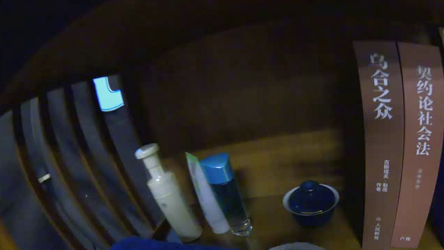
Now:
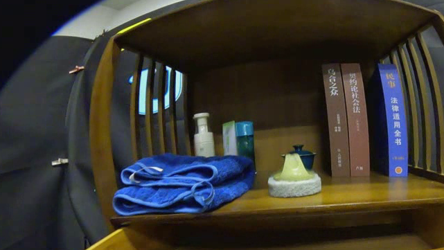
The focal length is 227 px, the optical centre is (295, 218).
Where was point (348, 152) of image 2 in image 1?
[392, 220]
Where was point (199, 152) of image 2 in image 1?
[163, 210]
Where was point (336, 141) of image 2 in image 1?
[377, 205]
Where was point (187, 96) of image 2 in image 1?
[128, 102]
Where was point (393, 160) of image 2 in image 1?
out of view
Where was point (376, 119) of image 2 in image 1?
out of view
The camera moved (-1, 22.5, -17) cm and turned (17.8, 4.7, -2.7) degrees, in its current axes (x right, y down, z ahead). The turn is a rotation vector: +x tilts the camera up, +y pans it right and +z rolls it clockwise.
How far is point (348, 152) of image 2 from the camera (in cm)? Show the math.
In image 1: (392, 220)
Lens distortion: too large to triangulate
Estimated depth ≈ 40.2 cm
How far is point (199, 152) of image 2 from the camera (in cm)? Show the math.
In image 1: (163, 210)
Lens distortion: too large to triangulate
Estimated depth ≈ 44.1 cm
